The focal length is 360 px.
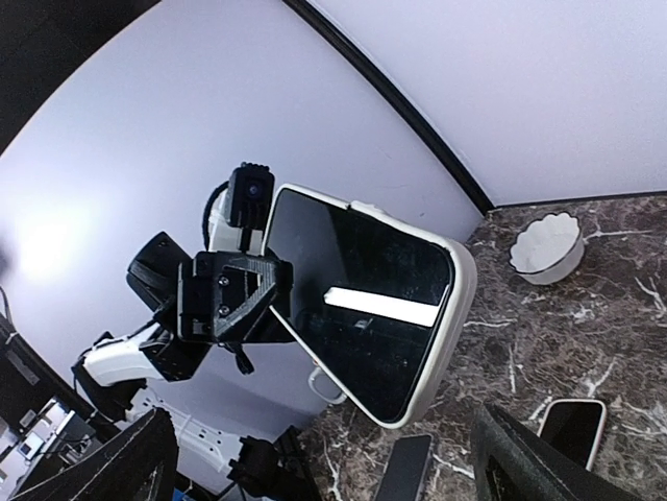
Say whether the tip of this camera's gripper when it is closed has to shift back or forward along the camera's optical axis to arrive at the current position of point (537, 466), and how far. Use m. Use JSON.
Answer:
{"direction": "back", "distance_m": 0.033}

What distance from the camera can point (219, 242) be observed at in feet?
0.947

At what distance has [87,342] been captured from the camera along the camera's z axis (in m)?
0.627

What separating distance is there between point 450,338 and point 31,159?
2.800 feet

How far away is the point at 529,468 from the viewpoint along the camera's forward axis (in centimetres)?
6.3

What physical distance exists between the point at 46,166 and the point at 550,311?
0.976 m

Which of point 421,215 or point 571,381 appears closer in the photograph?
point 571,381

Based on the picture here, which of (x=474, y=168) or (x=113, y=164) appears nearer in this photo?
(x=113, y=164)

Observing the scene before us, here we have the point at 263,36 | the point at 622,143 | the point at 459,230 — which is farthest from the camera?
the point at 459,230

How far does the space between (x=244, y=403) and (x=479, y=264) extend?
57.9 centimetres

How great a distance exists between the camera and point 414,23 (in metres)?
0.579

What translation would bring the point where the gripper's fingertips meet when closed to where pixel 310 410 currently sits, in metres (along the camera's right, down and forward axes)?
(-0.032, 0.305, 0.656)

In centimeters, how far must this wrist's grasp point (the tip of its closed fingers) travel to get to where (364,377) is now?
4.8

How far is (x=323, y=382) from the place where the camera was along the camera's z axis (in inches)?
25.77

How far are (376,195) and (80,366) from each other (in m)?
0.674

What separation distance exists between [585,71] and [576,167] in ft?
0.666

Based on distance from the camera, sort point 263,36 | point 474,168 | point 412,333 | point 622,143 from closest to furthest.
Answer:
point 412,333, point 622,143, point 263,36, point 474,168

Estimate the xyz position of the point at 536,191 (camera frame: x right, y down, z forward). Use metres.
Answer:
(0.464, -0.131, 0.680)

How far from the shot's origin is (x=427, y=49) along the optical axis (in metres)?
0.612

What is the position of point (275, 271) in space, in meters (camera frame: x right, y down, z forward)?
(-0.028, 0.012, 0.203)

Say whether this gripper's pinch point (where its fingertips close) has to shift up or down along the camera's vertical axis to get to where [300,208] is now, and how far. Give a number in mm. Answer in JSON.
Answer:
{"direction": "up", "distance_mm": 76}

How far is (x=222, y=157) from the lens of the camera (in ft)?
2.285

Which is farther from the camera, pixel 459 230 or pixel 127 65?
pixel 459 230

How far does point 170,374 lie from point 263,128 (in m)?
0.532

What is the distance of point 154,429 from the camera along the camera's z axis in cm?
8.3

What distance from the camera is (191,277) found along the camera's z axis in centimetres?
26.0

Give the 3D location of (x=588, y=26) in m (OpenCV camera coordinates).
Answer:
(0.367, -0.312, 0.332)
